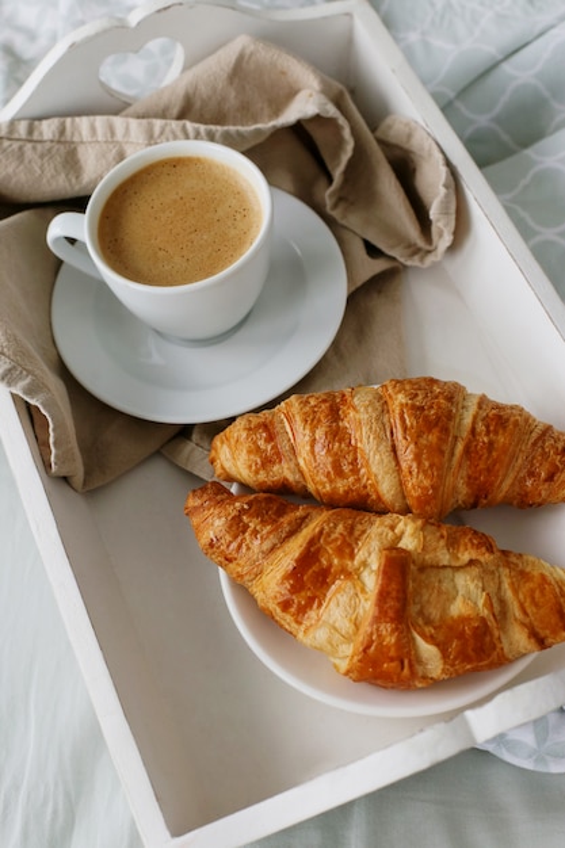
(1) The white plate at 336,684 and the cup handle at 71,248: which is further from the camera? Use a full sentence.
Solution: Of the pair the white plate at 336,684 and the cup handle at 71,248, the one farther out is the cup handle.
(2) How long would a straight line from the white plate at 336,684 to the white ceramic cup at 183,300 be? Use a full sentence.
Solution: In the real scene, the white plate at 336,684 and the white ceramic cup at 183,300 are separated by 8.1 inches, point to point.
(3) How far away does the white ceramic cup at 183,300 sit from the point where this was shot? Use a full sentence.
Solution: In camera coordinates, the white ceramic cup at 183,300 has a depth of 27.0 inches.
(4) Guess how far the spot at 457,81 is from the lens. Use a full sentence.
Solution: From the viewpoint of this photo, the spot at 457,81 is 34.6 inches away.
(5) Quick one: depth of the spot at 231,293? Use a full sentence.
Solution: The distance from the camera to the spot at 231,293 is 27.4 inches.
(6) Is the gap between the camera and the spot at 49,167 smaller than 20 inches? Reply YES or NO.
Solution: NO
